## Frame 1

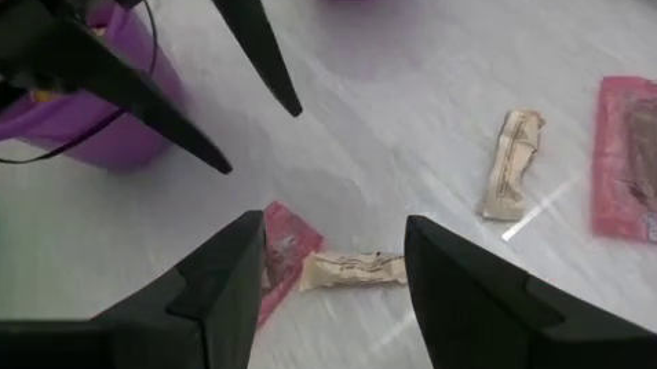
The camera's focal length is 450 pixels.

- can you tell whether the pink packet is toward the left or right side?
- Right.
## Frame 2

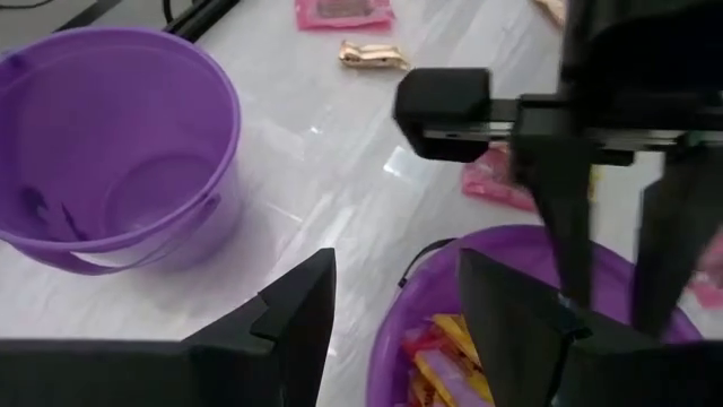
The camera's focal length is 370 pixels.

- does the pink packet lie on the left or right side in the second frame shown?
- Right.
